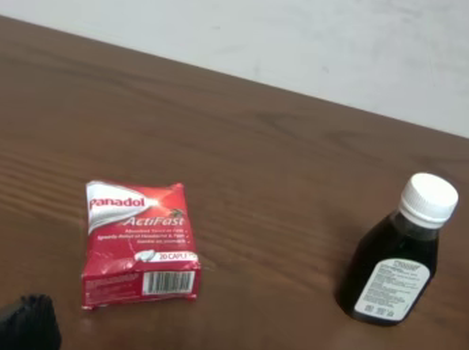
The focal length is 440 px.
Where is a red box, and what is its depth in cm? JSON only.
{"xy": [142, 267], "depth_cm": 26.5}
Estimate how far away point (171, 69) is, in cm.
59.3
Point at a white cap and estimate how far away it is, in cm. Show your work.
Pixel: (430, 197)
Endpoints: (404, 189), (451, 212)
Apparent span = √((451 - 404)² + (212 - 189)²) = 52 px
True span ≈ 3.0 cm
Depth = focal length · true span / apparent span = 440 · 3.0 / 52 = 25.4 cm
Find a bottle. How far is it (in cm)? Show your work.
Pixel: (393, 265)
Endpoints: (368, 233), (435, 267)
Apparent span = √((435 - 368)² + (267 - 233)²) = 75 px
True span ≈ 4.5 cm
Depth = focal length · true span / apparent span = 440 · 4.5 / 75 = 26.4 cm
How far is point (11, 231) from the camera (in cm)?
30.8
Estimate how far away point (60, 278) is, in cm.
28.4
